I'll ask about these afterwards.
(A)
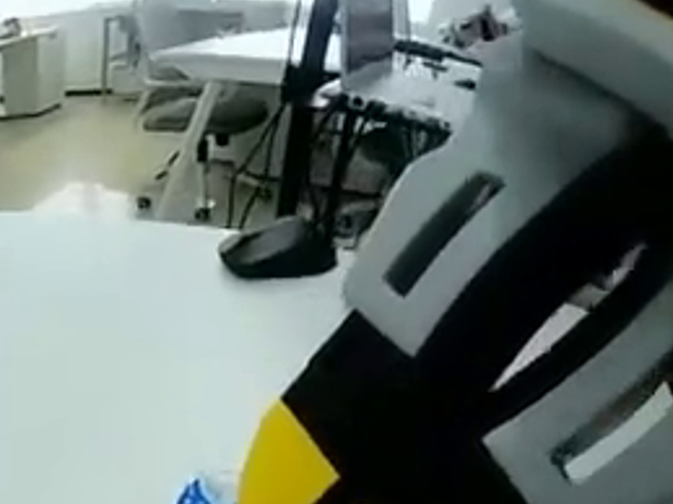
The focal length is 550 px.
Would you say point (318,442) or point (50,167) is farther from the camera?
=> Point (50,167).
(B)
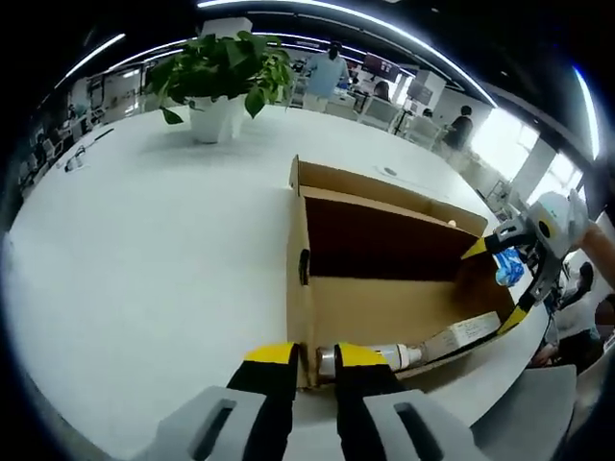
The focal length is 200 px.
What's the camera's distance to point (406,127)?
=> 105.7 inches.
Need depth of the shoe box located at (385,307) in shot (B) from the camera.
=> 8.9 inches.
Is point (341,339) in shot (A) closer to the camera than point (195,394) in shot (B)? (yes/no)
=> Yes.
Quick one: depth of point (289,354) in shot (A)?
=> 14.3 inches.
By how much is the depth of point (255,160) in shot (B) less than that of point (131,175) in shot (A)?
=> 91.7 inches.
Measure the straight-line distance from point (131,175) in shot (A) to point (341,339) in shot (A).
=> 112.2 inches.
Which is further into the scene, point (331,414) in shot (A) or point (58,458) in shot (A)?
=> Point (58,458) in shot (A).
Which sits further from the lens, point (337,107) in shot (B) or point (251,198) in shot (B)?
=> Point (337,107) in shot (B).
